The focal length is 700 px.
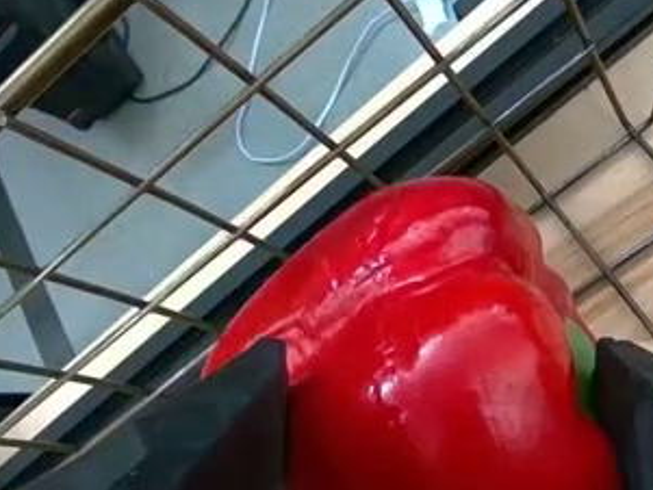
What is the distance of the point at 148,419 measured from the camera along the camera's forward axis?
78 mm

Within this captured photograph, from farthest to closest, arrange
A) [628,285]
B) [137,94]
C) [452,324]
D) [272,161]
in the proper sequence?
[137,94] → [272,161] → [628,285] → [452,324]

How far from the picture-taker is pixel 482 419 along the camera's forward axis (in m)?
0.09

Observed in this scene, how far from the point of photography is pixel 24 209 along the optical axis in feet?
4.75

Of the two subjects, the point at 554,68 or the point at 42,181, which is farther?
the point at 42,181

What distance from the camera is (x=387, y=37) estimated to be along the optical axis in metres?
1.12

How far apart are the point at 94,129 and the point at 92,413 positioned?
1.26 meters

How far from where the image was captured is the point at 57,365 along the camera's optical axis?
1.36m

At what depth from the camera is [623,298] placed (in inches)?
6.90

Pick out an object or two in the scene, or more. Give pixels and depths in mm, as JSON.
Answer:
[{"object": "glossy red toy bell pepper", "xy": [428, 391], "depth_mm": 90}]

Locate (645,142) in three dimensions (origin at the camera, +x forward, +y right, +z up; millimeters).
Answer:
(178, 84, 27)

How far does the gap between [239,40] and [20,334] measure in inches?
27.82

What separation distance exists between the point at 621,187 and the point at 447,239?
94mm

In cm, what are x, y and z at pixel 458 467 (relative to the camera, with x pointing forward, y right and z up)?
(8.9, 1.7, -2.9)

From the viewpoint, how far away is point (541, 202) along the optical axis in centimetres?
18.9

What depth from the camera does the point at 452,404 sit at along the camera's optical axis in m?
0.09

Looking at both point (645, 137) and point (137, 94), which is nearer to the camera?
point (645, 137)

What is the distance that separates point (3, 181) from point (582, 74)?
4.892 feet
